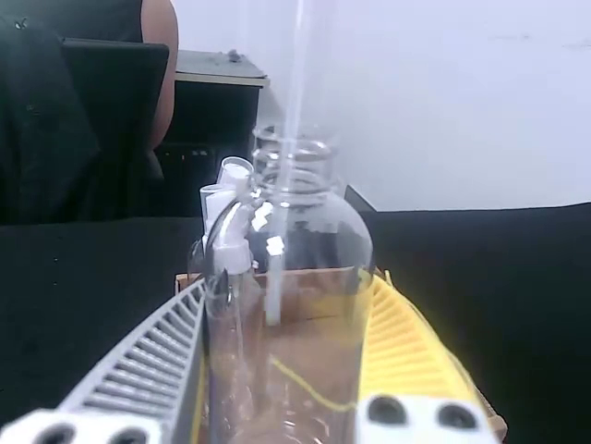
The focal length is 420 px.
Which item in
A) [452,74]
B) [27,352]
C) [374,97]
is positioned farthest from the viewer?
[374,97]

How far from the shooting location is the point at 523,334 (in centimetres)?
37.1

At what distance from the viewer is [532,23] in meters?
0.77

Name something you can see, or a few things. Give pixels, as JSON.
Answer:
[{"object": "box", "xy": [491, 422]}]

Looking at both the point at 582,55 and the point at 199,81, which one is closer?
the point at 582,55

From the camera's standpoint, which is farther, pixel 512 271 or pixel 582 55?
pixel 582 55

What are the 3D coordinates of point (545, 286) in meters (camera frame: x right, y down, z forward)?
(0.275, 0.074, 0.445)

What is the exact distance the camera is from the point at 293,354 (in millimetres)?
101

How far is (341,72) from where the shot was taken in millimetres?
1408

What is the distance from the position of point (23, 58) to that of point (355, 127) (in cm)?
100.5

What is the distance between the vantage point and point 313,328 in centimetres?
10.0

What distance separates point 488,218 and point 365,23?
91.3 centimetres

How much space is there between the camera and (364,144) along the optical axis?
1301 mm

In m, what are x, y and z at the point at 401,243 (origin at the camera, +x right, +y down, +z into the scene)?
(0.138, 0.033, 0.498)

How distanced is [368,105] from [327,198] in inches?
48.75

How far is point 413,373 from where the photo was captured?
91 millimetres

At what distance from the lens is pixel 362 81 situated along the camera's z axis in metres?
1.29

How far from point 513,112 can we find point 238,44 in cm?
137.0
